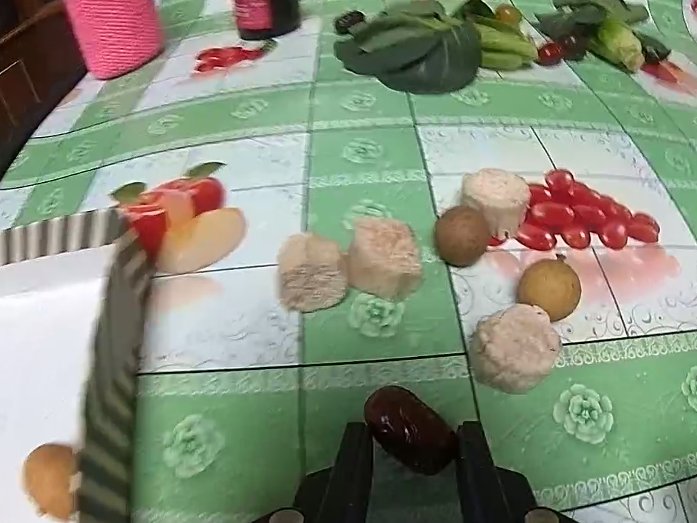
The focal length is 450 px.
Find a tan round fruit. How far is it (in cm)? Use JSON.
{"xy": [548, 285], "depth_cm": 15.3}
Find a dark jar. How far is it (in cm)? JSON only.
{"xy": [266, 6], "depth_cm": 28.2}
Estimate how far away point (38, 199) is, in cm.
20.1
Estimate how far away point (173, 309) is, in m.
0.163
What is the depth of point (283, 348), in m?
0.156
